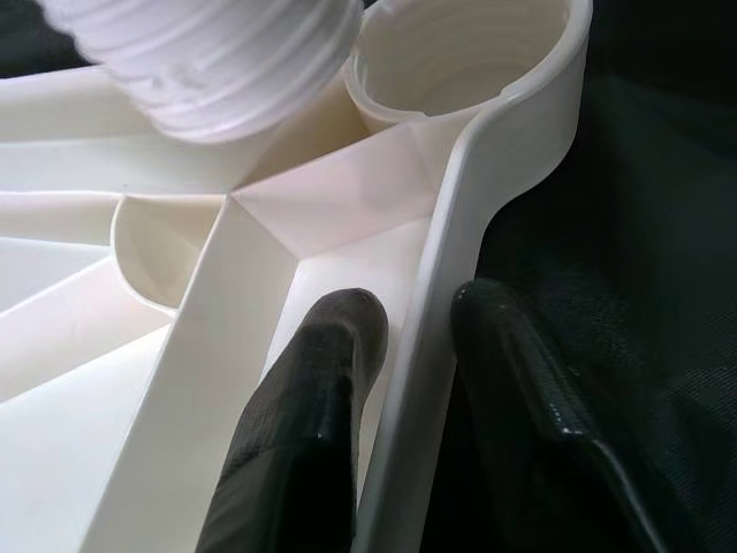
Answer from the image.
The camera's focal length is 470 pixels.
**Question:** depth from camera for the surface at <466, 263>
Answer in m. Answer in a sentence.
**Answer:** It's roughly 0.101 meters from the lens.

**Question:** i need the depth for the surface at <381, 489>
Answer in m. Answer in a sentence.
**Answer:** That's 0.073 meters.

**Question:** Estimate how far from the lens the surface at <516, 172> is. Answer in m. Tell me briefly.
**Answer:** About 0.121 meters.

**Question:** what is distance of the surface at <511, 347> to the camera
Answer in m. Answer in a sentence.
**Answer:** It's 0.069 meters away.

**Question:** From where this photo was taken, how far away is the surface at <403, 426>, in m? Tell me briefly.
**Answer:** Depth: 0.081 meters.

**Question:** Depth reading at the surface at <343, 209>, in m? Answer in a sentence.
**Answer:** Its depth is about 0.140 meters.

